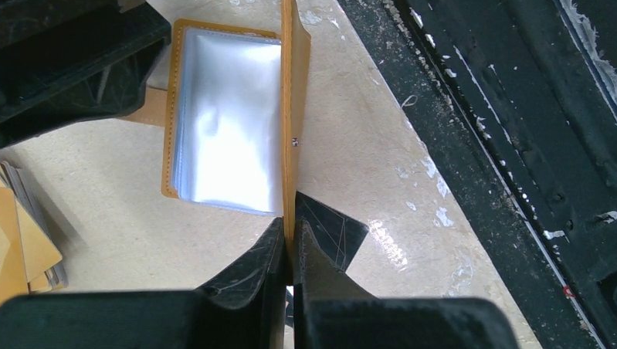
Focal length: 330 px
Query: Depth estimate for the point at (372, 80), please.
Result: The point at (372, 80) lies at roughly 0.185 metres from the camera.
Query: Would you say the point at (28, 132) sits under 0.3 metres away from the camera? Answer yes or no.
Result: yes
